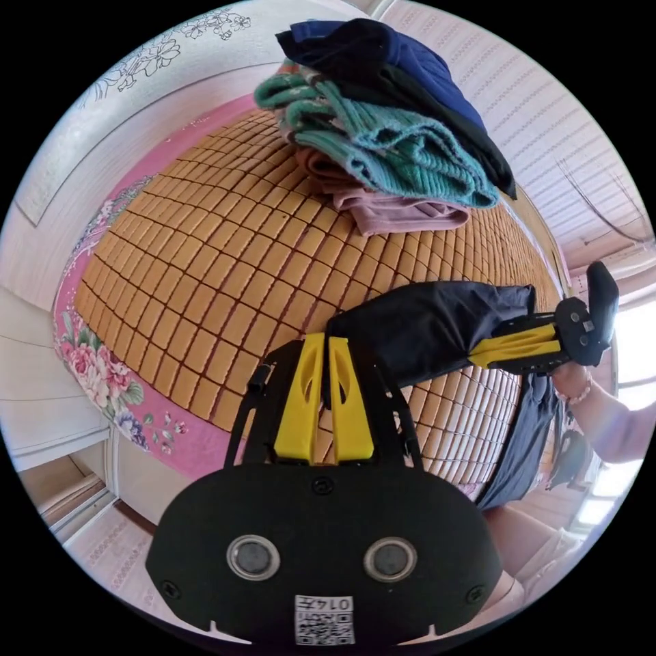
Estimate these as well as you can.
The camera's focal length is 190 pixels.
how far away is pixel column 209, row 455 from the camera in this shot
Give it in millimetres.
208 mm
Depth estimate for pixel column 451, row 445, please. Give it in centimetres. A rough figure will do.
29 cm
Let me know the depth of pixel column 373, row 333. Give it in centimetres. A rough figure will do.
27 cm
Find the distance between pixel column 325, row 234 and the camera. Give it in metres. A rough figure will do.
0.29 m
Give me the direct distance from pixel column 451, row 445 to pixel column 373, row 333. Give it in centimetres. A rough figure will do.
27 cm
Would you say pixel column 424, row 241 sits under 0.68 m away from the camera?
yep
